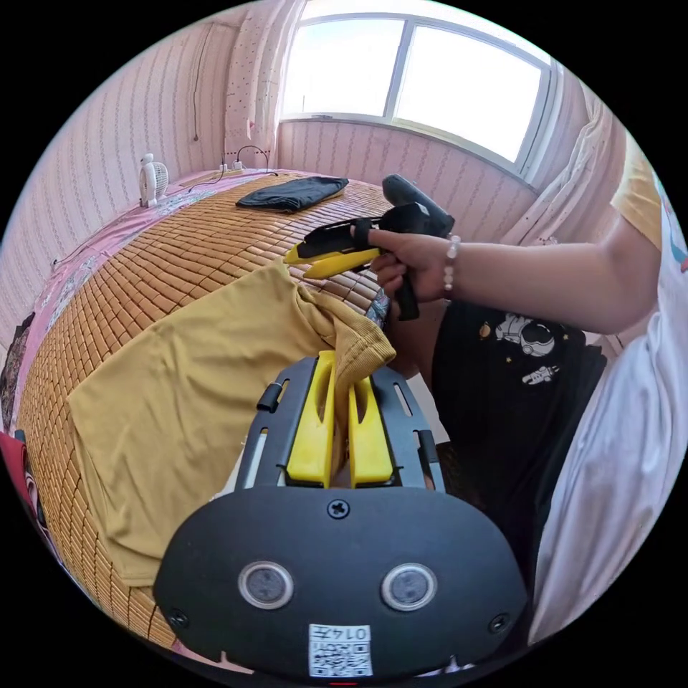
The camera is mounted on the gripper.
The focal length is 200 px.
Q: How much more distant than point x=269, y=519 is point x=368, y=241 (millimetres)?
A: 176 millimetres
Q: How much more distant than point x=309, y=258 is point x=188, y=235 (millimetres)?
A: 144 millimetres
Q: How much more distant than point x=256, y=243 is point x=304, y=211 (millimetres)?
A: 118 millimetres
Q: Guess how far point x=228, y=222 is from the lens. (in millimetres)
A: 433 millimetres
